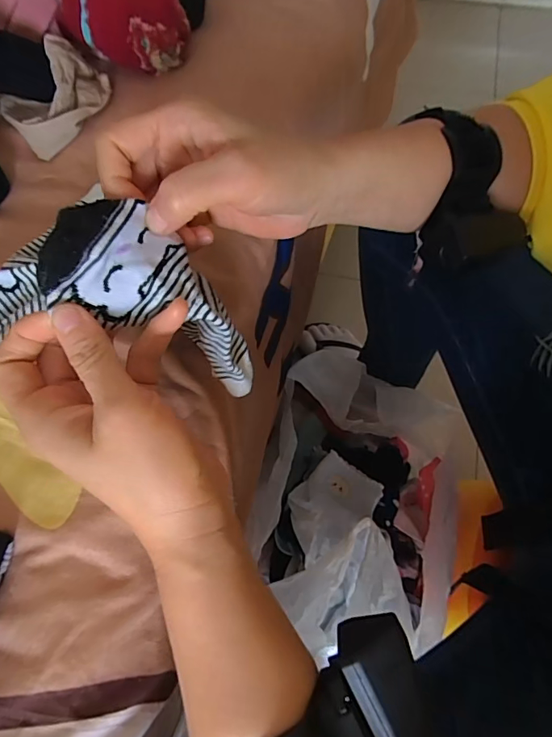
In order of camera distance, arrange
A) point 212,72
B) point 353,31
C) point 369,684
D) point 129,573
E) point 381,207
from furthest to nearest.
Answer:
1. point 353,31
2. point 212,72
3. point 381,207
4. point 129,573
5. point 369,684

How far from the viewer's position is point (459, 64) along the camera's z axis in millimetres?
1352

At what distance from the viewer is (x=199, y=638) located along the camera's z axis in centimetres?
18.6

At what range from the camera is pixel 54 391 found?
0.20 m

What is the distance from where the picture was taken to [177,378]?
292 millimetres

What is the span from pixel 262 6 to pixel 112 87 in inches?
6.79

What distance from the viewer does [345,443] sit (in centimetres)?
69.1

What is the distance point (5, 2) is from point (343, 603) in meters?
0.66

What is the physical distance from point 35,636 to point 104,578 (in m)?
0.04

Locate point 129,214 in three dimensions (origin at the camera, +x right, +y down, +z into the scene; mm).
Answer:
(-71, -74, 210)

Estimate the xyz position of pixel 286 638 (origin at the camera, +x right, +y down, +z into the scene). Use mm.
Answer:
(3, 120, 206)

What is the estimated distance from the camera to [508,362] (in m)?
0.43

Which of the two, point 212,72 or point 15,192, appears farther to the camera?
point 212,72

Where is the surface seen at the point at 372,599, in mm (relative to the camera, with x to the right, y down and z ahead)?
(90, 223, 456)

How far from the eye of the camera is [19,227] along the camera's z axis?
0.32 m

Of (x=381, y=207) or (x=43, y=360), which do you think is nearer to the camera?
(x=43, y=360)

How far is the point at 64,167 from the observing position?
348 mm

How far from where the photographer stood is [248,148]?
0.21 m

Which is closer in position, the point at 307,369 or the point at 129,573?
the point at 129,573

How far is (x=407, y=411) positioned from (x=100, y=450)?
47.6cm

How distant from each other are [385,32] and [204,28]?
16.75 inches

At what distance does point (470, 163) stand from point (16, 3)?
37.6 centimetres

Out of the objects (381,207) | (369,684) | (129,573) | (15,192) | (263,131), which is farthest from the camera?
(15,192)
